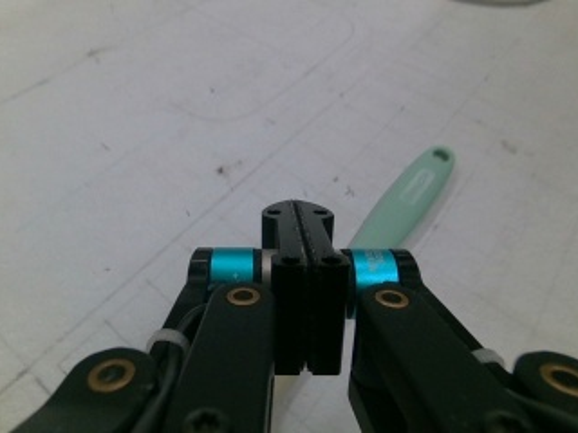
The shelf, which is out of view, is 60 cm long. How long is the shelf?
The shelf is 60 cm long.

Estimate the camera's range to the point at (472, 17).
approx. 29.3cm

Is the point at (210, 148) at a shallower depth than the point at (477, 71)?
yep

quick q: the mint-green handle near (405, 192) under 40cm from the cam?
yep

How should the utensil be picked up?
Grip it by the handle.

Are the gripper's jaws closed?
Yes, the gripper's jaws are closed together.

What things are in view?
A black gripper with blue parts and a green-handled utensil are on view over a marked white surface.

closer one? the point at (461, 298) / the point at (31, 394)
the point at (31, 394)

